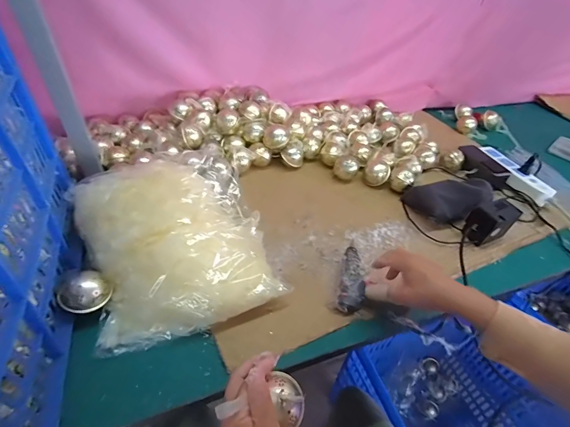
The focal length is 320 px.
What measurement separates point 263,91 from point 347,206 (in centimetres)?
39.1

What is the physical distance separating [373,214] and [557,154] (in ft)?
2.647

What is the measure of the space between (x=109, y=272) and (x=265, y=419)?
29.3cm

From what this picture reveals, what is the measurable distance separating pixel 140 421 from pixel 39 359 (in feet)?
0.434

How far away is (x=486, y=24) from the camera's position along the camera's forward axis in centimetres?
106.6

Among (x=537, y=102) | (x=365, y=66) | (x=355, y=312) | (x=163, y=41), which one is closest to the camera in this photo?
(x=355, y=312)

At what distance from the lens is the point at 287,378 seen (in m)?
0.365

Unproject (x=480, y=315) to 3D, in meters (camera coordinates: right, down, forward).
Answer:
(0.244, 0.127, 0.402)

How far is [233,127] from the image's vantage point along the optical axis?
74.9cm

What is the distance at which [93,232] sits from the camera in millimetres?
481

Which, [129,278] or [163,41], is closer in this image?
[129,278]

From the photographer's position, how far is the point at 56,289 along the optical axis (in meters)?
0.423

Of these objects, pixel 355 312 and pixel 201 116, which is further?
pixel 201 116

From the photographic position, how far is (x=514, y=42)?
1.250 meters

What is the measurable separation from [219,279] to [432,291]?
0.919 feet

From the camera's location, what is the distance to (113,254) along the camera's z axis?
1.484 feet

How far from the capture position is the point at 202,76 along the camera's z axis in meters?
0.802

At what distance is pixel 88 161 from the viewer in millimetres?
581

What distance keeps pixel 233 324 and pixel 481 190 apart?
22.49 inches

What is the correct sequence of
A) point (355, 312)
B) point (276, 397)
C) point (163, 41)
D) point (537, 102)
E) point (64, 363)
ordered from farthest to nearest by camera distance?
point (537, 102)
point (163, 41)
point (355, 312)
point (64, 363)
point (276, 397)

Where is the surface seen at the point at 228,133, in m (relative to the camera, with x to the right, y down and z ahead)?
(-0.133, -0.188, 0.754)

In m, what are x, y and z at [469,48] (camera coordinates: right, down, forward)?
(0.644, -0.578, 1.131)

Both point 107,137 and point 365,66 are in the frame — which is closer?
point 107,137
